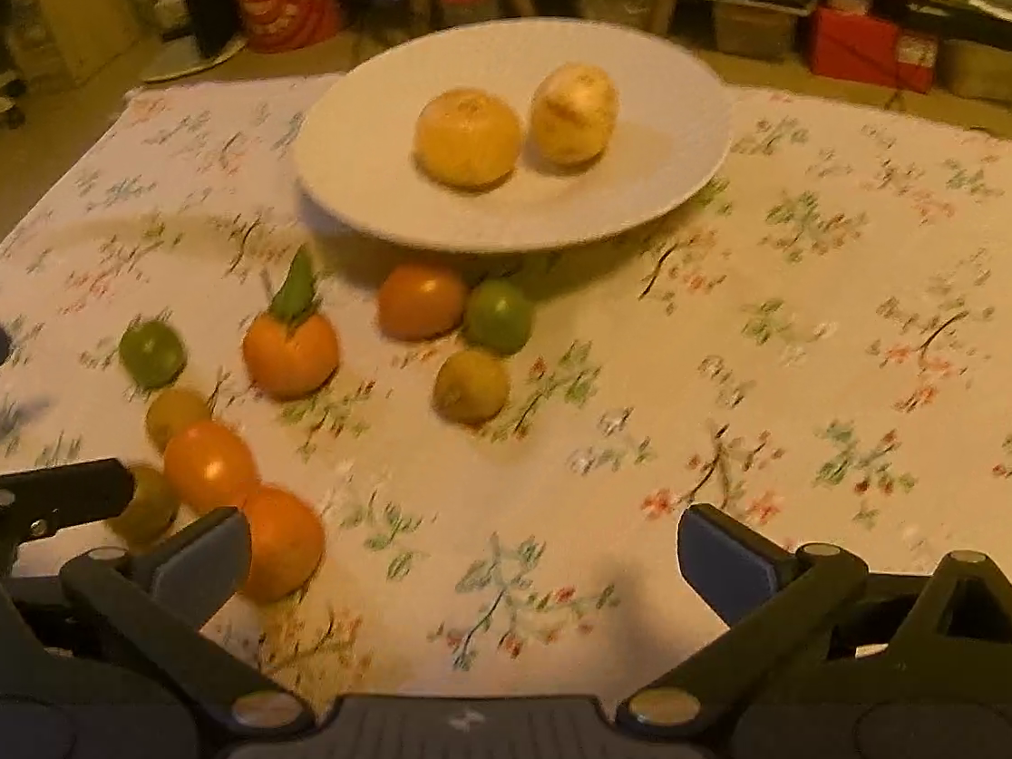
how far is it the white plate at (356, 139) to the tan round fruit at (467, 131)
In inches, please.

roughly 2.5 inches

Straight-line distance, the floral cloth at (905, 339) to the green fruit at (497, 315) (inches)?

roughly 6.6 inches

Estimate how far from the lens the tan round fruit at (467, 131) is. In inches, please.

roughly 11.8 inches

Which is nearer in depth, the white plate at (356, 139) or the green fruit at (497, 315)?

the green fruit

